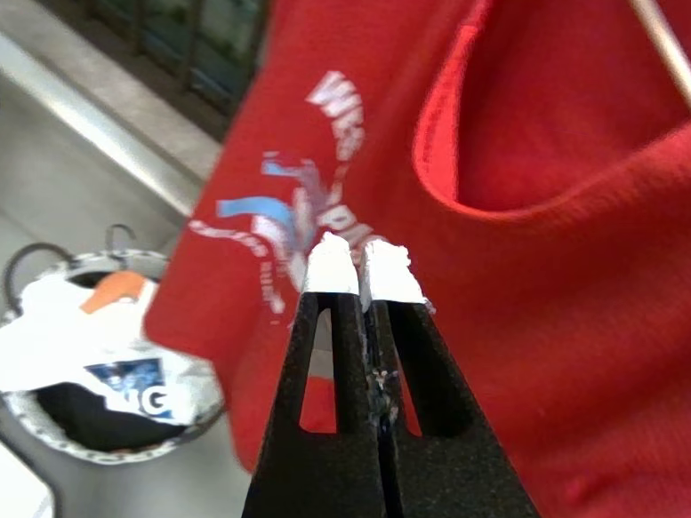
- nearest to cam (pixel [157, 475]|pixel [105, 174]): pixel [157, 475]
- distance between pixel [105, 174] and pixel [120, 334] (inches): 21.5
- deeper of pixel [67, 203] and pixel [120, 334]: pixel [67, 203]
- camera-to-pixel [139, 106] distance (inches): 45.1
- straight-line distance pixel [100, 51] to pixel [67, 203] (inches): 13.1
